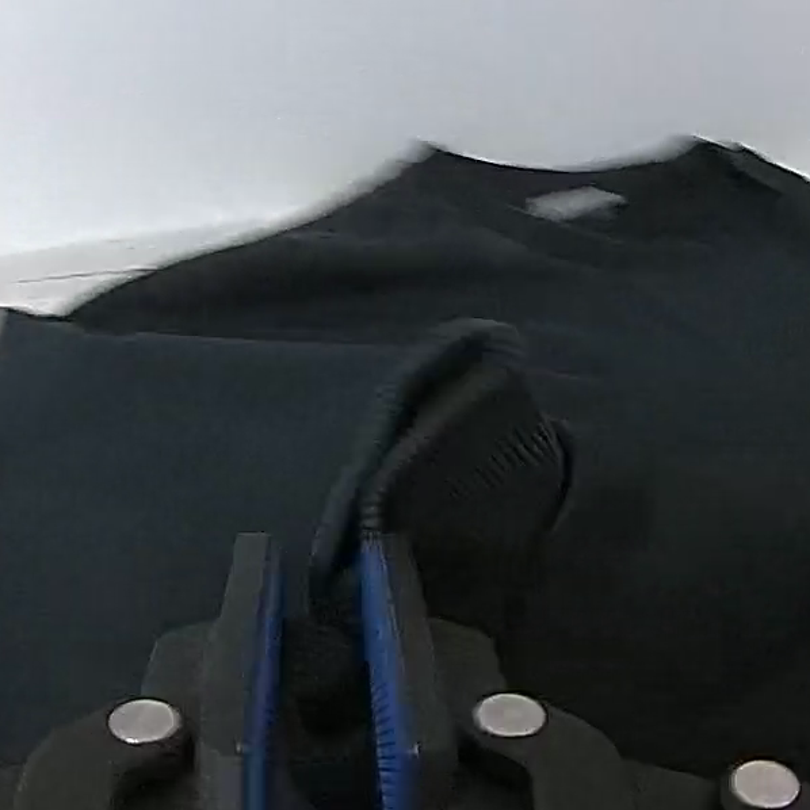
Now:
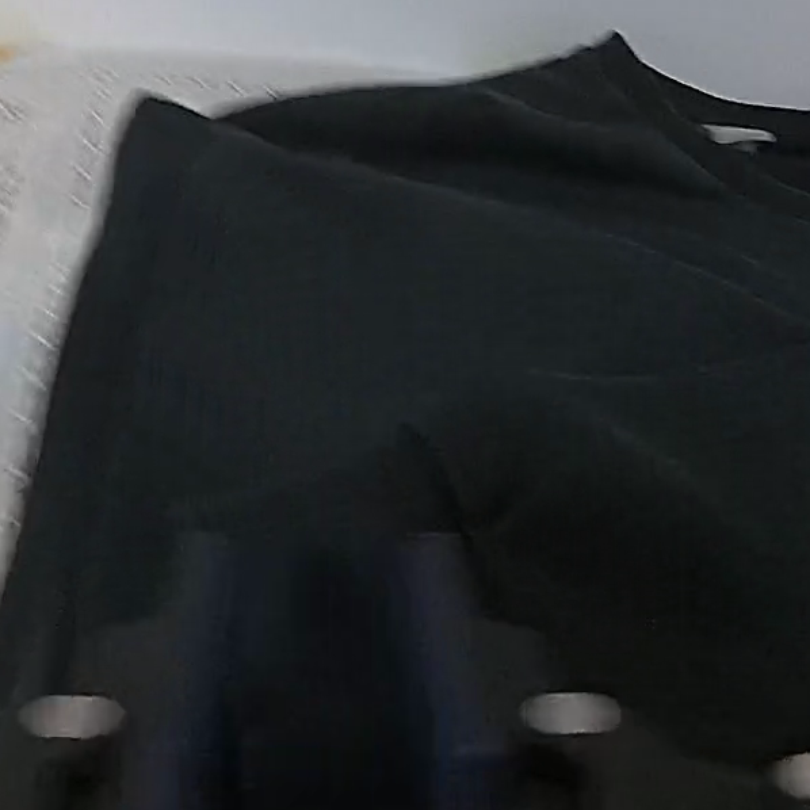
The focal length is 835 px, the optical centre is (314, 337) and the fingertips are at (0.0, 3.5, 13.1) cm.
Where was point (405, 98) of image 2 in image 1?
[228, 258]
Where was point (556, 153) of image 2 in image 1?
[369, 274]
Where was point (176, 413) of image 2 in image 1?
[12, 566]
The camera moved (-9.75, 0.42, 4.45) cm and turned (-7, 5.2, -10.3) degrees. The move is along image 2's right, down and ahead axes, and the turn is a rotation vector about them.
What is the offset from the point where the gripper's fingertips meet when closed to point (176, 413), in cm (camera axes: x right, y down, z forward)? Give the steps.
In image 1: (12, 566)
Lens distortion: too large to triangulate
Depth by eye ≈ 20.6 cm
Right of the camera = (x - centre x) * depth / focal length = (176 - 314) * 20.6 / 835 = -3.4 cm
Down from the camera = (y - centre y) * depth / focal length = (413 - 337) * 20.6 / 835 = 1.9 cm
From the fingertips = (right, down, depth) - fingertips = (-3.4, 1.9, 20.6) - (0.0, 3.5, 13.1) = (-3.4, -1.6, 7.5) cm
Would closing now pinch that exact spot? no
